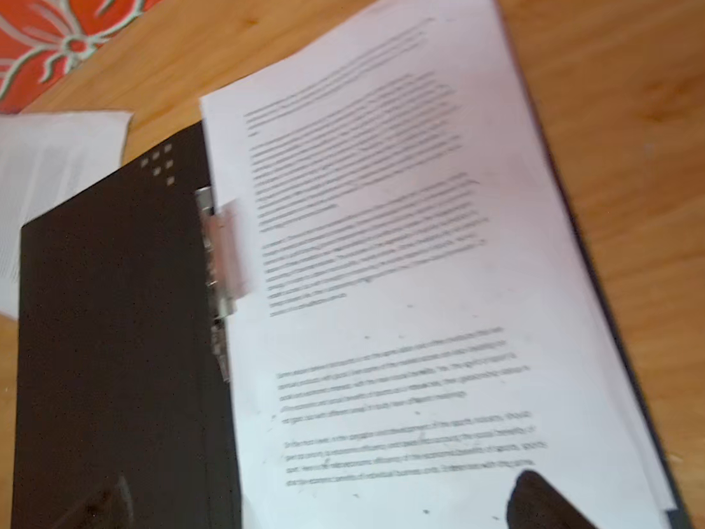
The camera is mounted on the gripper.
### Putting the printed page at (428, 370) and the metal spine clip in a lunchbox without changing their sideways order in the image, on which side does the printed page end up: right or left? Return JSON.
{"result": "right"}

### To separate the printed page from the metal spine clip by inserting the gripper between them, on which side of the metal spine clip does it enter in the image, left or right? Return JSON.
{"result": "right"}

